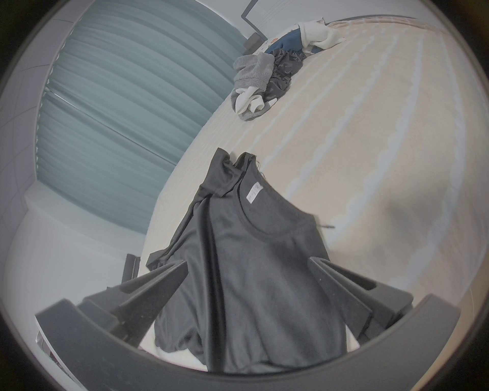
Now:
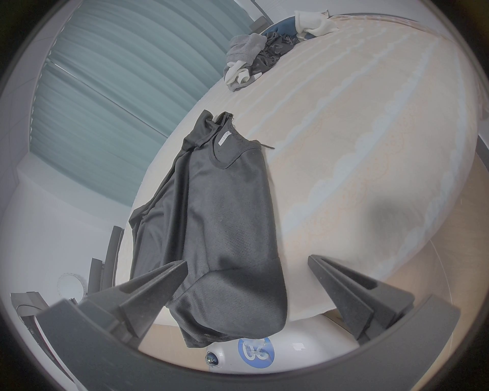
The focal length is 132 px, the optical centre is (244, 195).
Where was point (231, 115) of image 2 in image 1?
[253, 157]
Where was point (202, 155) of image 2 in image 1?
[225, 208]
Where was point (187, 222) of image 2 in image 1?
[223, 295]
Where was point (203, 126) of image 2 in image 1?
[221, 171]
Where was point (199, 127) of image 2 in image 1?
[217, 172]
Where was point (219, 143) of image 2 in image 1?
[248, 199]
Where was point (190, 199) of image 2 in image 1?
[222, 267]
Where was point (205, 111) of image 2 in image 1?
[219, 149]
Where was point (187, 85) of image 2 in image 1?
[189, 111]
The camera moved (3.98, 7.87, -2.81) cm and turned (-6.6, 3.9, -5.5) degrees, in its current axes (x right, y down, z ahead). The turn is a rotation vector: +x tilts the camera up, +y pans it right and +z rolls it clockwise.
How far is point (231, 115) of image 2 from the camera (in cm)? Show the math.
In image 1: (253, 157)
Lens distortion: too large to triangulate
Depth by eye ≈ 27.1 cm
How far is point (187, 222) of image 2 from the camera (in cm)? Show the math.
In image 1: (223, 295)
Lens distortion: too large to triangulate
Depth by eye ≈ 20.1 cm
